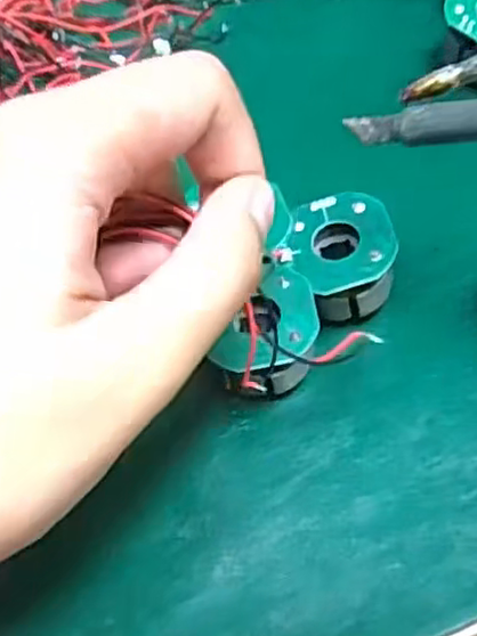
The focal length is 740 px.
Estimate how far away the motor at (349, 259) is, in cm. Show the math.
Edges: (342, 192), (342, 325)
Real span: about 3.7 cm
Apparent span = 325 - 192 = 133 px
Distance from the camera = focal length * real span / apparent span = 740 * 3.7 / 133 = 20.6 cm
